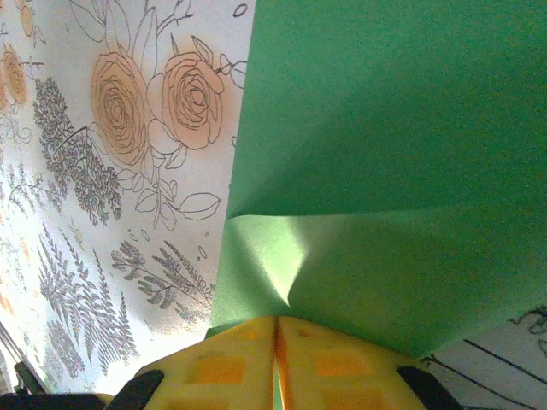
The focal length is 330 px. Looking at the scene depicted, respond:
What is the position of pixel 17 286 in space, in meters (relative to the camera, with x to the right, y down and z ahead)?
(-0.253, 0.080, 0.322)

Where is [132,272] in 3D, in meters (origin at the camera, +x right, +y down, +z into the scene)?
(-0.063, 0.029, 0.145)

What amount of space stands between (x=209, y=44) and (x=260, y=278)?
6.1 centimetres

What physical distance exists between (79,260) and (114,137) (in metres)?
0.098

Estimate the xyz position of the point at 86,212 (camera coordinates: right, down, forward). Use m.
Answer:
(-0.092, 0.004, 0.161)

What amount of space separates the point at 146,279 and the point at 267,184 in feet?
0.282

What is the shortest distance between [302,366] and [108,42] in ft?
0.376

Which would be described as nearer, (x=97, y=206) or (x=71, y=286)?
(x=97, y=206)

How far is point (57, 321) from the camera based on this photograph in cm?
25.6

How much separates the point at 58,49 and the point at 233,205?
4.28 inches

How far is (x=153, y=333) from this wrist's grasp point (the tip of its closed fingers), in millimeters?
82

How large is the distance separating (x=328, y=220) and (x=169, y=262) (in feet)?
0.244

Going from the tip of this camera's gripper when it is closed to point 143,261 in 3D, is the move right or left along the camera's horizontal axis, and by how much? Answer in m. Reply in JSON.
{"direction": "left", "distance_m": 0.056}

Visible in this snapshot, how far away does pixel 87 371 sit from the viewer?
23.9 centimetres

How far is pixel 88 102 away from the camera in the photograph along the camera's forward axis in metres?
0.130

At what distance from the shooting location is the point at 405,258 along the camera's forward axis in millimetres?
62

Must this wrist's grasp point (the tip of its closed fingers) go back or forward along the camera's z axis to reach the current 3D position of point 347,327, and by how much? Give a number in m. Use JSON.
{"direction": "back", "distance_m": 0.017}

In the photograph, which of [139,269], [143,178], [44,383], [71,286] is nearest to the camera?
[143,178]

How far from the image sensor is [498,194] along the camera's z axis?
50 mm

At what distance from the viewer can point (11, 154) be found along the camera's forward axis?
8.50 inches

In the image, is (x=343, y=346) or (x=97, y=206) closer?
(x=343, y=346)

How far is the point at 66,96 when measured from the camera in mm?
141

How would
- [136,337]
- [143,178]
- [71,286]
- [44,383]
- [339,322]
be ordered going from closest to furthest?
[339,322], [143,178], [136,337], [71,286], [44,383]

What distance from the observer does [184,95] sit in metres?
0.093

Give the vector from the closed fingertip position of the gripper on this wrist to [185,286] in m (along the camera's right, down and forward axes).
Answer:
(-0.034, -0.006, 0.027)

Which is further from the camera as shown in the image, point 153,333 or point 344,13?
point 153,333

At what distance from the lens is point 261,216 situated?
0.084 metres
